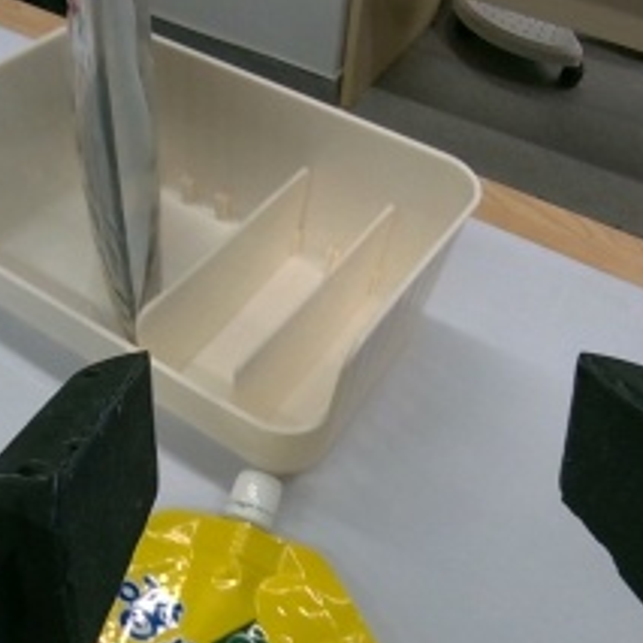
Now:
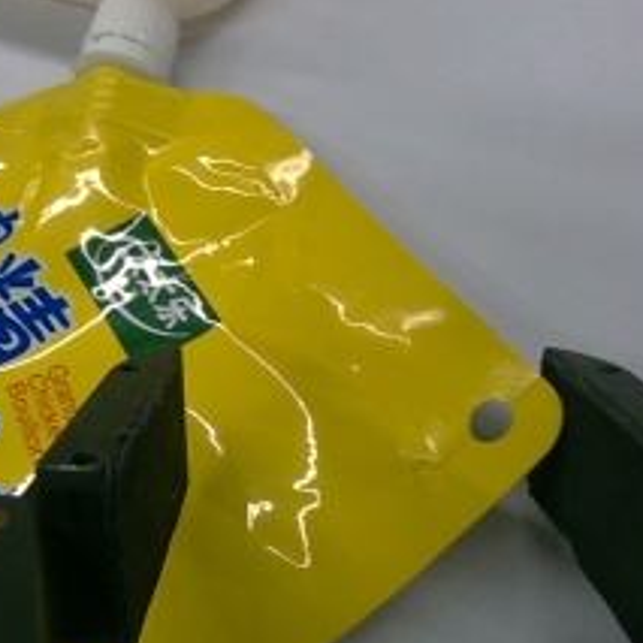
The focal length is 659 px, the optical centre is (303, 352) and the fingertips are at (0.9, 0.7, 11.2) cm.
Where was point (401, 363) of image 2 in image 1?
out of view
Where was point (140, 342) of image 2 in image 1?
out of view
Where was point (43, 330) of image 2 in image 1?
out of view
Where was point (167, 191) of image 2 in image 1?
[268, 608]
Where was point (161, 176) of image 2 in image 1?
[266, 598]
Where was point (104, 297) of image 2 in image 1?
out of view
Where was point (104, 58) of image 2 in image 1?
[241, 515]
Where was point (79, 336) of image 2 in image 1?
out of view
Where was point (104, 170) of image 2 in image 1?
[235, 588]
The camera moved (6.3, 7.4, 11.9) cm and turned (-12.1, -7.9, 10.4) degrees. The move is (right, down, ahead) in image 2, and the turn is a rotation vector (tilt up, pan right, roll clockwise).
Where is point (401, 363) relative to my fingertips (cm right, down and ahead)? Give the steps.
Same point in image 1: out of view, so can't triangulate
Estimated depth ≈ 10.9 cm
Right of the camera = (x - centre x) · depth / focal length = (401 - 303) · 10.9 / 659 = 1.6 cm
Down from the camera = (y - centre y) · depth / focal length = (363 - 352) · 10.9 / 659 = 0.2 cm
From the fingertips = (right, down, depth) - fingertips = (1.6, 0.2, 10.9) - (0.9, 0.7, 11.2) = (0.7, -0.5, -0.3) cm
Between the fingers? yes
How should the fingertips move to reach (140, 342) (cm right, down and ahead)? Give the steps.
Same point in image 1: out of view, so can't triangulate
Estimated depth ≈ 12.7 cm
Right of the camera = (x - centre x) · depth / focal length = (140 - 303) · 12.7 / 659 = -3.1 cm
Down from the camera = (y - centre y) · depth / focal length = (342 - 352) · 12.7 / 659 = -0.2 cm
From the fingertips = (right, down, depth) - fingertips = (-3.1, -0.2, 12.7) - (0.9, 0.7, 11.2) = (-4.0, -0.9, 1.5) cm
Between the fingers? no
